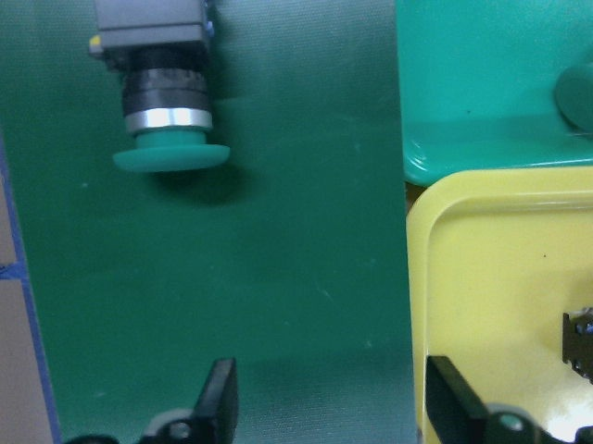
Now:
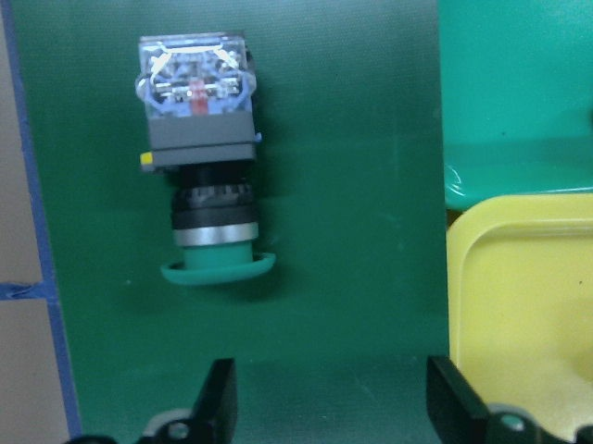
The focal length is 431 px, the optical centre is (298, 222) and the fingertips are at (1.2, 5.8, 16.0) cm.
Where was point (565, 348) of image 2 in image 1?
[533, 324]
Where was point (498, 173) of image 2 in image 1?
[463, 150]
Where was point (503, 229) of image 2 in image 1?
[468, 204]
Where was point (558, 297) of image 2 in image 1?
[523, 271]
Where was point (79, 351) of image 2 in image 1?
[48, 324]
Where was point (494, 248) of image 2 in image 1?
[459, 224]
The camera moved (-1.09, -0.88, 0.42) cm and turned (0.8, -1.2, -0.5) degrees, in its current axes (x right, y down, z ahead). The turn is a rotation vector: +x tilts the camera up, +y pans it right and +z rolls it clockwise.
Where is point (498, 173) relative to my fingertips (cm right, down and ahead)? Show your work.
Same point in image 1: (463, 150)
Lens distortion: small
Without the rotation = (463, 150) rotated by (-0.8, 1.2, 0.5) degrees = (474, 157)
Shift in x = 474 - 498 = -24 px
Pixels from centre = 474 - 298 = 176 px
Depth = (focal length * move right - pixels from centre * move ahead) / shift = (431 * (-1.09) - 176 * 0.42) / (-24) = (-469.79 - 73.92) / (-24) = -543.71 / (-24) = 22.7 cm
Right of the camera = (x - centre x) * depth / focal length = (498 - 298) * 22.7 / 431 = 10.5 cm
Down from the camera = (y - centre y) * depth / focal length = (173 - 222) * 22.7 / 431 = -2.6 cm
From the fingertips = (right, down, depth) - fingertips = (10.5, -2.6, 22.7) - (1.2, 5.8, 16.0) = (9.3, -8.4, 6.7) cm
Is that point where the fingertips would close? no
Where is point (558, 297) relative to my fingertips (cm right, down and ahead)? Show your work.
Same point in image 1: (523, 271)
Lens distortion: small
Without the rotation = (523, 271) rotated by (-0.8, 1.2, 0.5) degrees = (535, 280)
Shift in x = 535 - 558 = -23 px
Pixels from centre = 535 - 298 = 237 px
Depth = (focal length * move right - pixels from centre * move ahead) / shift = (431 * (-1.09) - 237 * 0.42) / (-23) = (-469.79 - 99.54) / (-23) = -569.33 / (-23) = 24.8 cm
Right of the camera = (x - centre x) * depth / focal length = (558 - 298) * 24.8 / 431 = 15.0 cm
Down from the camera = (y - centre y) * depth / focal length = (297 - 222) * 24.8 / 431 = 4.3 cm
From the fingertips = (right, down, depth) - fingertips = (15.0, 4.3, 24.8) - (1.2, 5.8, 16.0) = (13.8, -1.5, 8.8) cm
Is that point where the fingertips would close? no
